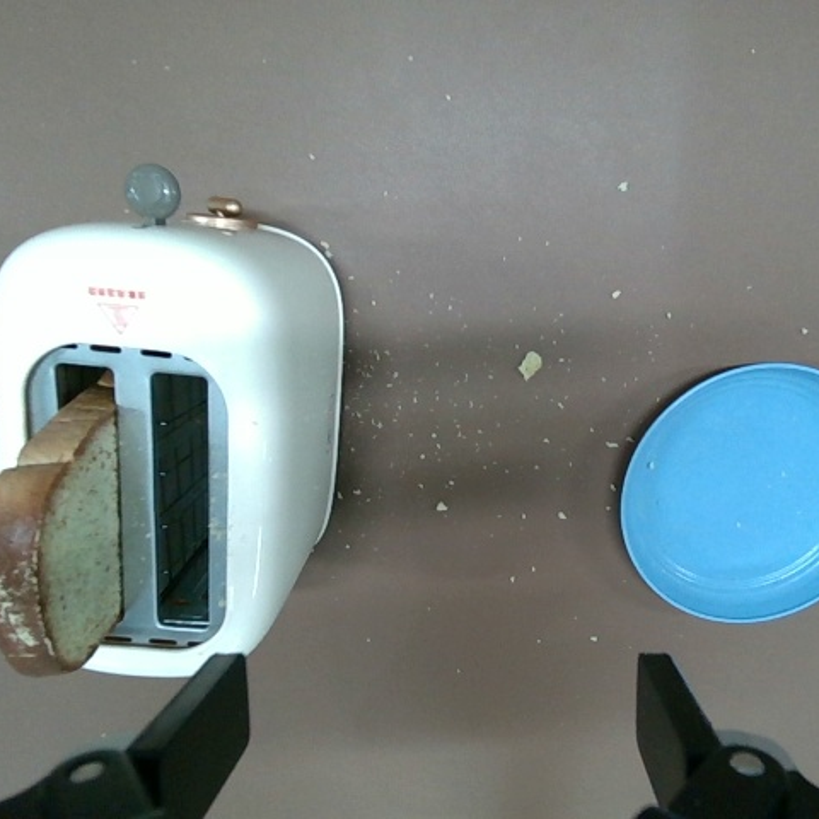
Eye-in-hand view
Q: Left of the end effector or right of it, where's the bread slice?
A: Left.
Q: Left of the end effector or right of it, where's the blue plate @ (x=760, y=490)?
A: Right.
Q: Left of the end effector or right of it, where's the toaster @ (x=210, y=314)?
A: Left.
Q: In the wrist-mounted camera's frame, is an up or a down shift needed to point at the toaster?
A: Up.
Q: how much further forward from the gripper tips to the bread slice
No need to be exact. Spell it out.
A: Nine centimetres.
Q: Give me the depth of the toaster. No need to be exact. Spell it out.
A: Twenty-eight centimetres.
